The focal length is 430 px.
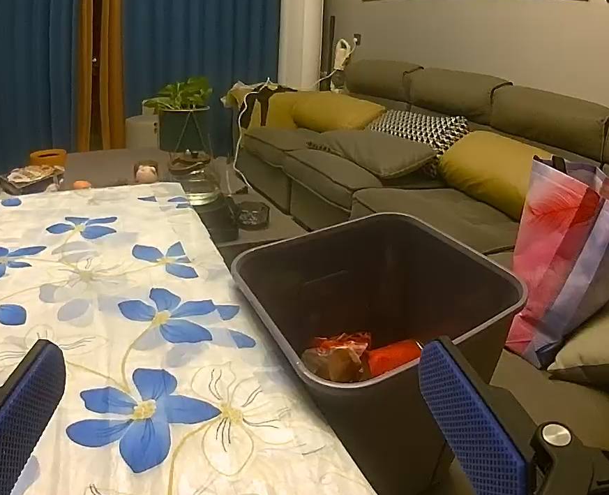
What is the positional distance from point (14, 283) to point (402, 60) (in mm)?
2848

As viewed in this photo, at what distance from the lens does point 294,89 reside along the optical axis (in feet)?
10.481

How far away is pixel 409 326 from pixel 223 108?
310.3 centimetres

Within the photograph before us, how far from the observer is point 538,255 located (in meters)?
0.773

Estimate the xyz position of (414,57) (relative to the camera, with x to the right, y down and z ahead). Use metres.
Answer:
(0.763, -1.236, 2.616)

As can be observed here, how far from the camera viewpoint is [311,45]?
10.448 feet

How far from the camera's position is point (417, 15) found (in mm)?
2480

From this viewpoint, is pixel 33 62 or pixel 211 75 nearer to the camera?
pixel 33 62

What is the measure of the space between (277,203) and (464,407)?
235.7 cm

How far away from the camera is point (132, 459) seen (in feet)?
0.784

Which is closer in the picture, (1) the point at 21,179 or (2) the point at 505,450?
(2) the point at 505,450

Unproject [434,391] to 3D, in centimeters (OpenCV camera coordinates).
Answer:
(3.4, 3.7, 10.4)

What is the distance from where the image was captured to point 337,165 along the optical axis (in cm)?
198.1

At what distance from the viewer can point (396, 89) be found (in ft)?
8.305

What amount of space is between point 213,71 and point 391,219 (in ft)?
10.353

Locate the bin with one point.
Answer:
(382,272)

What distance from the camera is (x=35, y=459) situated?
21.6 cm

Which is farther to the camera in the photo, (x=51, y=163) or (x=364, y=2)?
(x=364, y=2)
